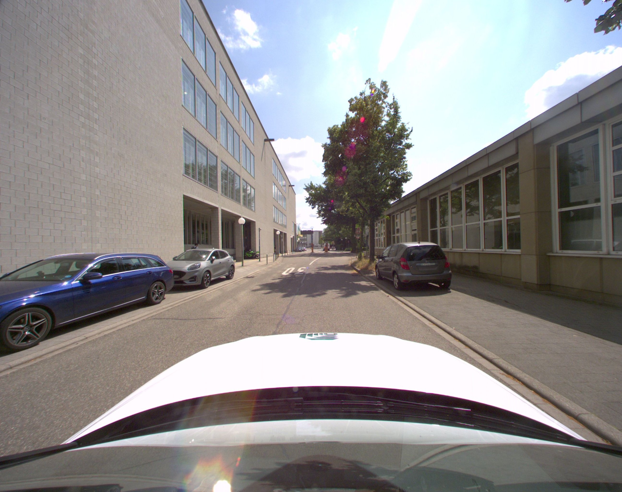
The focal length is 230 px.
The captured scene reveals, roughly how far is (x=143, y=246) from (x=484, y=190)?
15.4 meters

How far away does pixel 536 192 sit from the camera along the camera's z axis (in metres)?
6.75

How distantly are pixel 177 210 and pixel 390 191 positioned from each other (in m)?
12.2

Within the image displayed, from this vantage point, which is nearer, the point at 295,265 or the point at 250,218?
the point at 295,265

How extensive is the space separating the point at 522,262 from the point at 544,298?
1519 millimetres

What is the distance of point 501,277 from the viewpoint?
28.1 ft

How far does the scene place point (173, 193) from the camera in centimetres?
1318

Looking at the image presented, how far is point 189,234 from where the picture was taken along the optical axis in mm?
19524

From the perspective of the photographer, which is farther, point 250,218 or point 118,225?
point 250,218

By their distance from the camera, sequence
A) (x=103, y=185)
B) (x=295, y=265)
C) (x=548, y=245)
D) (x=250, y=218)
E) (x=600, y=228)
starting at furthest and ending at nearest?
(x=250, y=218) > (x=295, y=265) > (x=103, y=185) > (x=548, y=245) > (x=600, y=228)

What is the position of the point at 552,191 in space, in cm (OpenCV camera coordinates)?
(682, -151, 669)

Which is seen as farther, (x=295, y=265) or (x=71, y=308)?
(x=295, y=265)

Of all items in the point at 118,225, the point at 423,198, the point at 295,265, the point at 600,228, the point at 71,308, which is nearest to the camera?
the point at 71,308

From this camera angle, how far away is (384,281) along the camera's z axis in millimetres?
9750

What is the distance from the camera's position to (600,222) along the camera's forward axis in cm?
555

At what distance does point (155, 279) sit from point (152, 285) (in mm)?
172

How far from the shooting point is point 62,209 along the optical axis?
24.6 feet

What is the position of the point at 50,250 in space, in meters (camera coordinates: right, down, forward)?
(-8.09, 0.19, 7.12)

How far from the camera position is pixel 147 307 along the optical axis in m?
6.04

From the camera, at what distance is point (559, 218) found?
21.7ft

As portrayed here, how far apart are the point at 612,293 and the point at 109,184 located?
619 inches

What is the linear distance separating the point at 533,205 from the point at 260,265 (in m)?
16.9

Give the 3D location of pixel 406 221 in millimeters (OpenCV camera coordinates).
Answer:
(7141, -1792, 18141)
